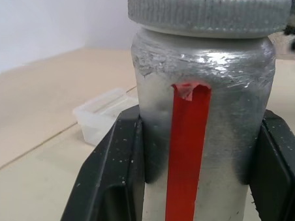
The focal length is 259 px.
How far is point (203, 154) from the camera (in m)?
0.07
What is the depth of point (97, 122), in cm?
28.9
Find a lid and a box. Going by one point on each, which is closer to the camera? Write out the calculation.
Lid: pixel (209, 8), depth ≈ 5.9 cm
Box: pixel (101, 115), depth ≈ 28.4 cm
Comparison: 5.9 < 28.4
Closer: lid
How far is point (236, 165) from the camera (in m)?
0.08
